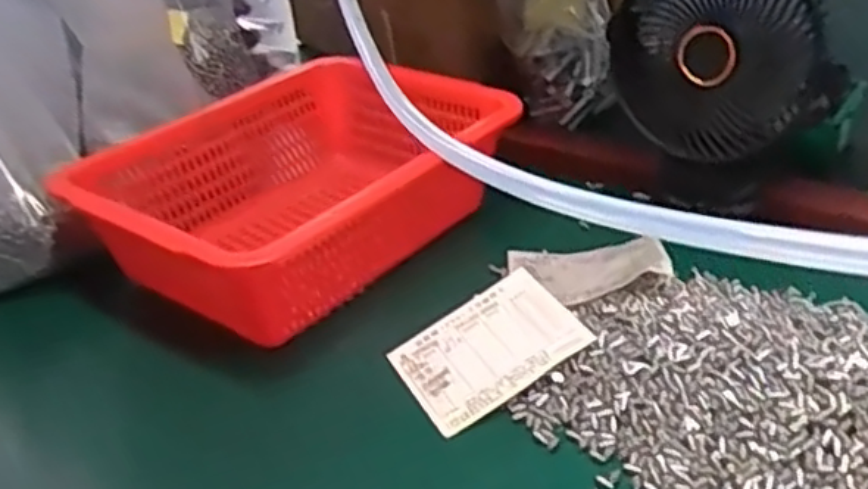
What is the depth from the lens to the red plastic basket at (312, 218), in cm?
69.1
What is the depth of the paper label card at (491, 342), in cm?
58.0
